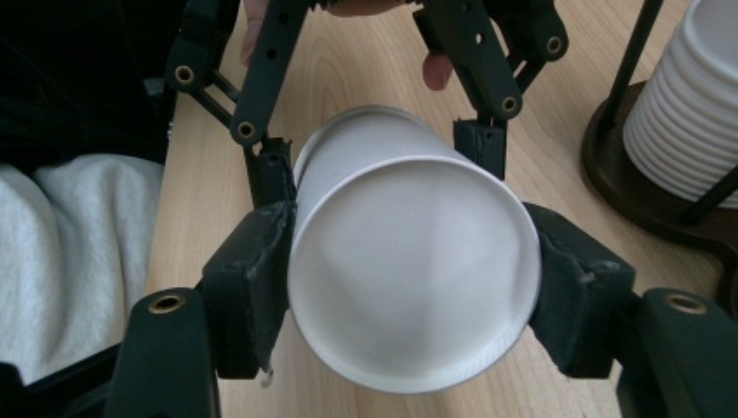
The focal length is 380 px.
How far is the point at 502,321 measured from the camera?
0.272 feet

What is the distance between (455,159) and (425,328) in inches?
1.47

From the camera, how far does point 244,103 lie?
11.1 cm

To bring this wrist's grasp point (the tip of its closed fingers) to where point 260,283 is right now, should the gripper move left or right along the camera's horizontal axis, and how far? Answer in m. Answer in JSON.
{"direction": "left", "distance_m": 0.029}

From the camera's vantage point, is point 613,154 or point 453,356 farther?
point 613,154

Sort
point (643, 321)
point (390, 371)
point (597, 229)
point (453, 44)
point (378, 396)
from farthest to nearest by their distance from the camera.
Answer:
point (597, 229) → point (378, 396) → point (453, 44) → point (390, 371) → point (643, 321)

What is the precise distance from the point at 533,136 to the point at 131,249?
0.838ft

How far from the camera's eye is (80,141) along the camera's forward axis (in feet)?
0.886

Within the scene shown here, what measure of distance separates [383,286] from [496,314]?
0.026 m

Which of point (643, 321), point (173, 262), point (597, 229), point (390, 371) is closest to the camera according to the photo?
point (643, 321)

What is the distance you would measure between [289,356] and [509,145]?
170mm

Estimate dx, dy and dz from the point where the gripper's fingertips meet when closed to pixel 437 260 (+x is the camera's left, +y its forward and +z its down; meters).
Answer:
(-0.006, -0.032, 0.004)

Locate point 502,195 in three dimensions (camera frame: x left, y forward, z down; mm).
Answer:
(-27, 76, -3)

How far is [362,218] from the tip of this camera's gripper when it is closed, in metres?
0.037

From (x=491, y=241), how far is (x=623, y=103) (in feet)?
0.615

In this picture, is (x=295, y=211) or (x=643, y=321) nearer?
(x=643, y=321)

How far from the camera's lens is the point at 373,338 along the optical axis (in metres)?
0.083

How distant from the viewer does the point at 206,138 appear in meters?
0.279

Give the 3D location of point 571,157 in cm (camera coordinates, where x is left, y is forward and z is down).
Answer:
(-11.6, 21.4, -2.9)

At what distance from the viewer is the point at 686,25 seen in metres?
0.147

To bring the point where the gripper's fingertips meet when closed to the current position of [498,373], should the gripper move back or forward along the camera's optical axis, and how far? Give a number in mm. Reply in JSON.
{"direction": "forward", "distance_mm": 51}

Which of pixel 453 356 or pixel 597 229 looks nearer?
pixel 453 356

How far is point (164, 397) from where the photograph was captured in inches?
1.91

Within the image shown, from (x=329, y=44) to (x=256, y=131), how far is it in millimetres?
229

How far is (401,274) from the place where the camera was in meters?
0.081

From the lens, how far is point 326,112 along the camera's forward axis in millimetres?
270

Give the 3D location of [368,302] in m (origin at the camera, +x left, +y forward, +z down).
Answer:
(0.000, 0.082, 0.020)
